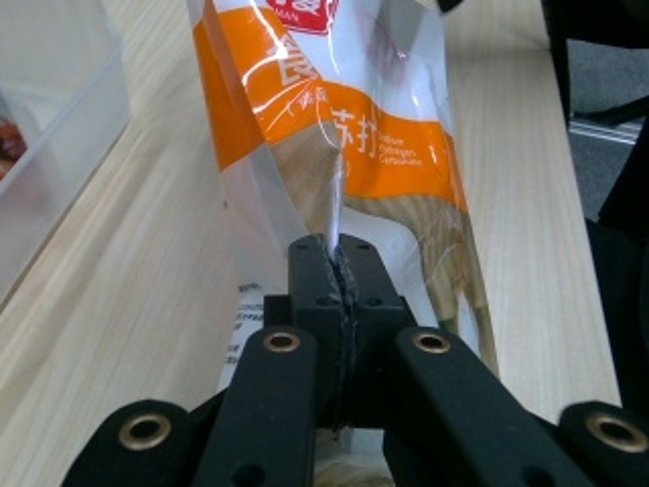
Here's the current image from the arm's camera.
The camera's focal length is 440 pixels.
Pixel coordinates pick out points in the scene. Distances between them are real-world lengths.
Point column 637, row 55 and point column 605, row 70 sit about 0.20 metres from each other.
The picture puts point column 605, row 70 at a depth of 1.60 metres.
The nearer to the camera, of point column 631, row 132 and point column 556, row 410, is point column 556, row 410.
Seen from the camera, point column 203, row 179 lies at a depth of 0.24 metres.
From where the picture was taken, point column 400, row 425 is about 0.07 metres away.
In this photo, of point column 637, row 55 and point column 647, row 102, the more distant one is point column 637, row 55.
